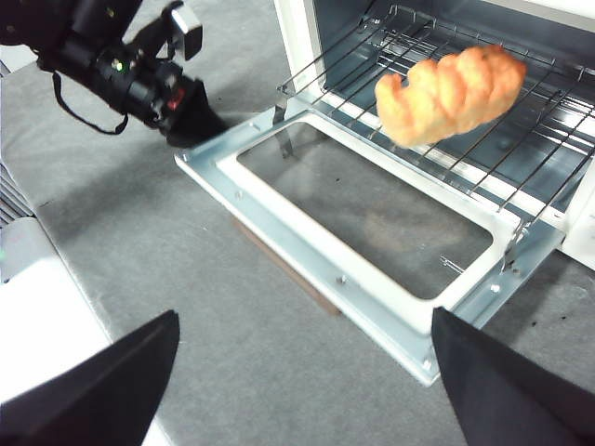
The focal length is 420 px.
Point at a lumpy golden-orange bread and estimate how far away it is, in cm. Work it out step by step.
Location: (456, 93)
Endpoints: (379, 117), (525, 69)
Size in the image = √((525 - 379)² + (117 - 69)²) = 154 px
Real size ≈ 10.9 cm
Depth = focal length × real size / size in the image = 420 × 10.9 / 154 = 29.7 cm
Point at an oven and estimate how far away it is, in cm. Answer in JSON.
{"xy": [400, 232], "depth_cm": 37.9}
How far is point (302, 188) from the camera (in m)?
0.430
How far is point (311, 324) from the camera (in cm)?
34.3
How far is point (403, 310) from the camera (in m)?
0.285
